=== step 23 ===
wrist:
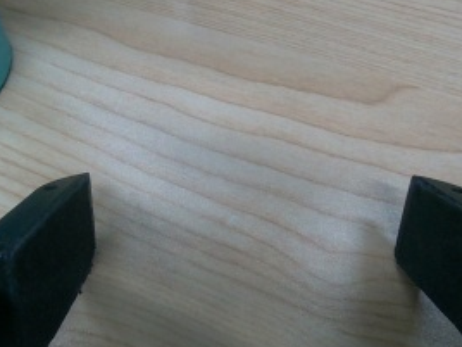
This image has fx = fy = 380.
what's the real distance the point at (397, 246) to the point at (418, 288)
Close to 1.2 centimetres.
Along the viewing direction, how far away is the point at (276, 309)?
Its depth is about 9.6 centimetres.
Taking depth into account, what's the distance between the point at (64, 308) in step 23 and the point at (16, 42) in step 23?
Roughly 10.9 centimetres in a straight line.
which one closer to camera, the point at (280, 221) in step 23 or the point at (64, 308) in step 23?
The point at (64, 308) in step 23, it seems.
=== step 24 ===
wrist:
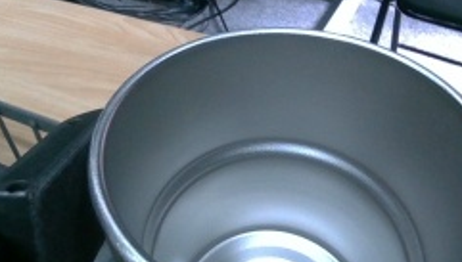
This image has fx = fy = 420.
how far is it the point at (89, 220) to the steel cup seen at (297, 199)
approx 6.6 centimetres
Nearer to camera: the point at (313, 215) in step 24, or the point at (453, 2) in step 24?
The point at (313, 215) in step 24 is in front.
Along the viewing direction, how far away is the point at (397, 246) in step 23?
I'd estimate 10.3 centimetres.
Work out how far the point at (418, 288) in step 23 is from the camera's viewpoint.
Maybe 10.0 centimetres.
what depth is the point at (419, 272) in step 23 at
Estimated at 8.5 centimetres.
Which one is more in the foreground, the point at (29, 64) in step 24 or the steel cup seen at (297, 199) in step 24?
The steel cup seen at (297, 199) in step 24 is closer.
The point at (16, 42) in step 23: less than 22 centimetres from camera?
Yes
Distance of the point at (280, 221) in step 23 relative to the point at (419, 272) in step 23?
About 3.7 centimetres.
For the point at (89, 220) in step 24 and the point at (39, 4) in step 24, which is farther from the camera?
The point at (39, 4) in step 24 is deeper.
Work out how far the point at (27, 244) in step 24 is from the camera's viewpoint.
It's about 6.4 centimetres away.
